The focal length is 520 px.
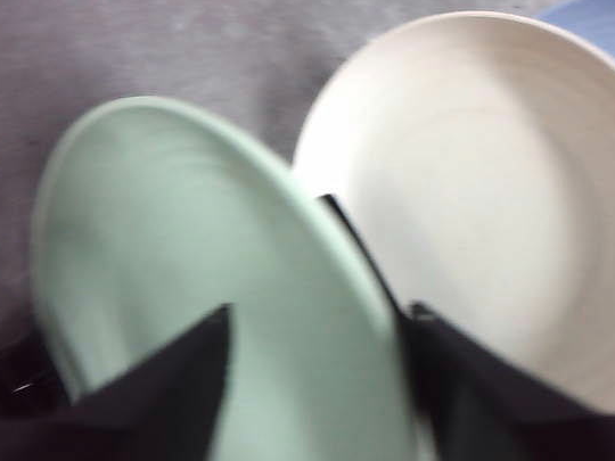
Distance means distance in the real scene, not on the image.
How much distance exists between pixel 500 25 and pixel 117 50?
0.828ft

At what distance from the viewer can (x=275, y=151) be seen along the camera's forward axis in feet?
1.162

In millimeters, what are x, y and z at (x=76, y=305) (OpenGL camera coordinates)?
(-95, -31, -217)

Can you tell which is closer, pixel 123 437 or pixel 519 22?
pixel 123 437

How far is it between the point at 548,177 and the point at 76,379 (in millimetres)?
213

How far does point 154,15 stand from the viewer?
1.202 feet

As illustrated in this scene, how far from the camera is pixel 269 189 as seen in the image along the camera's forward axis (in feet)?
0.482

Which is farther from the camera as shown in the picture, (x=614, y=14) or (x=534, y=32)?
(x=614, y=14)

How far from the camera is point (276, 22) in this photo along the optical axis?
400 millimetres

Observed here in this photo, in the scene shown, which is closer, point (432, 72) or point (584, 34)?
point (432, 72)

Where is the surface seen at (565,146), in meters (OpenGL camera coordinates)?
(0.105, 0.034, -0.209)

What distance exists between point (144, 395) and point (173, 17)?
343 millimetres

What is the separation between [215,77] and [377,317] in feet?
0.909

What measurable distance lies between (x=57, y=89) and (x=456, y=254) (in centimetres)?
25.8

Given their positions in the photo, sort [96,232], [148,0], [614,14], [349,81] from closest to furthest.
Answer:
[96,232], [349,81], [614,14], [148,0]

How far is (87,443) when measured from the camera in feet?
0.212

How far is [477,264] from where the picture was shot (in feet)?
0.823

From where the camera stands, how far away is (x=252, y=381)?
183mm

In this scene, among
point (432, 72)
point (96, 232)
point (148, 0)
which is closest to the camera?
point (96, 232)

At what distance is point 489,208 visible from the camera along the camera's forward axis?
0.242m

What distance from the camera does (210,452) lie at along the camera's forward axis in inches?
4.45

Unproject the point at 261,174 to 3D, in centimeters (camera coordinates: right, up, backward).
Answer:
(-1.3, 1.6, -14.7)

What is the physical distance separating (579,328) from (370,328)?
133mm
